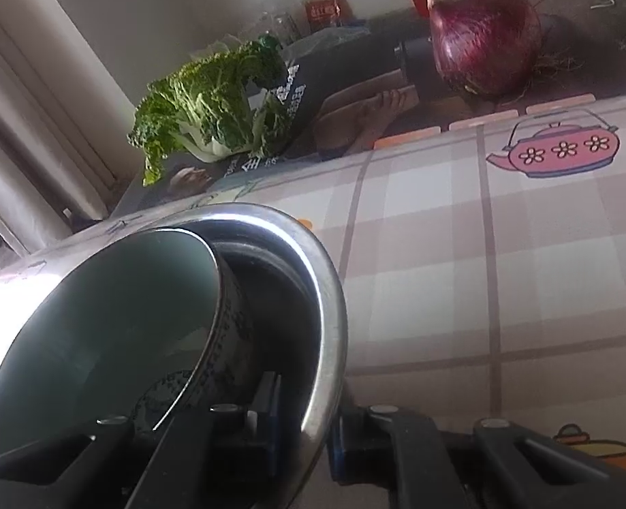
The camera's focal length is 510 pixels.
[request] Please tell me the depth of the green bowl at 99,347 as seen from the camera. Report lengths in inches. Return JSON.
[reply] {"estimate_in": 7.3}
